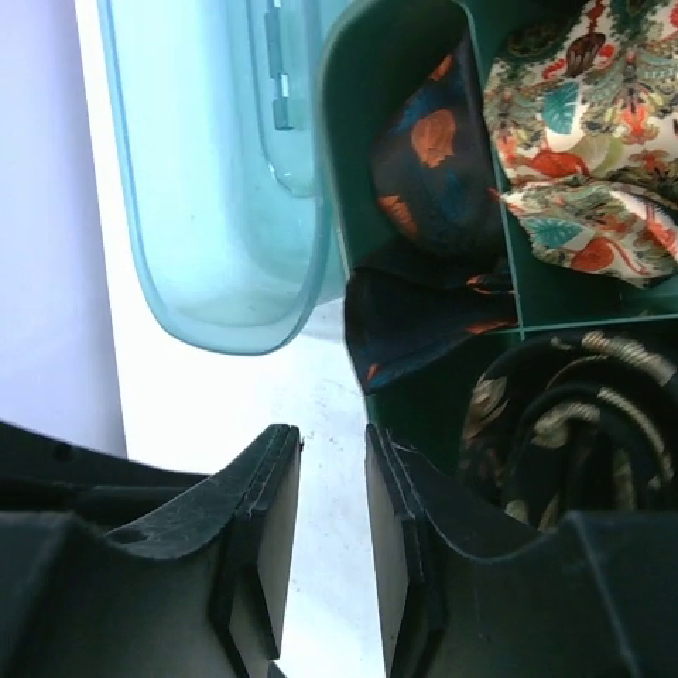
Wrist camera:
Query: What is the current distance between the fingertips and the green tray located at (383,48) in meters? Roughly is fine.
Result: 0.14 meters
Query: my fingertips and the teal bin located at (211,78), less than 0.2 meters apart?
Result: no
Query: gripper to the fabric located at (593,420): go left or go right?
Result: right
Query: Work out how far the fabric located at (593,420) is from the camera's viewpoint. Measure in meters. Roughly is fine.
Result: 0.13 meters
